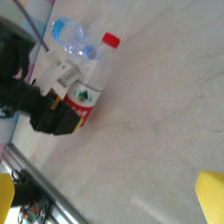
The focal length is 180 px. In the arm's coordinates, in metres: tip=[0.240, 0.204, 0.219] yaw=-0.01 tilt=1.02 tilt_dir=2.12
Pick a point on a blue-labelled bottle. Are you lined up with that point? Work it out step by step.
Blue-labelled bottle: at (70, 35)
Spot straight below the gripper: (208, 178)
Gap right in the image: about -0.235 m
Gap up in the image: about 0.346 m
Image right, in the arm's axes = (cos(yaw), sin(yaw)) = (cos(-0.01), sin(-0.01)) = (1.000, -0.010)
Image up, in the arm's axes = (-sin(yaw), cos(yaw)) = (0.010, 1.000)
Move = gap right * image right + gap up * image up = -0.235 * (1.000, -0.010) + 0.346 * (0.010, 1.000) = (-0.232, 0.348) m
New position = tip + move = (0.240, 0.204) + (-0.232, 0.348) = (0.008, 0.552) m
Distance to move = sqrt((-0.232)^2 + 0.348^2) = 0.418 m
Lined up (within 0.02 m)? 0.418 >= 0.02, so no
